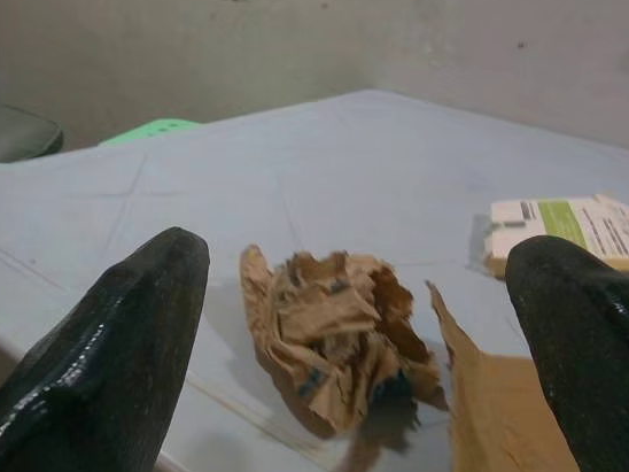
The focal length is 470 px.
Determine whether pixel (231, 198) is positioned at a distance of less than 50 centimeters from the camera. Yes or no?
Yes.
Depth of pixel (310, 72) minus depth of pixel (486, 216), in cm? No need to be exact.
51 centimeters farther.
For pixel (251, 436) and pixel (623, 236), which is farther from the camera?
Pixel (623, 236) is further away.
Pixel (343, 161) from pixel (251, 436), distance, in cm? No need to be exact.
32 centimeters or so.
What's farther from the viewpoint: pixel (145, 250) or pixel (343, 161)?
Pixel (343, 161) is further.
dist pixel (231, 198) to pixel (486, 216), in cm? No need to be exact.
They're about 21 centimeters apart.
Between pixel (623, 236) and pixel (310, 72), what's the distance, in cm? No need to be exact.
Looks like 71 centimeters.
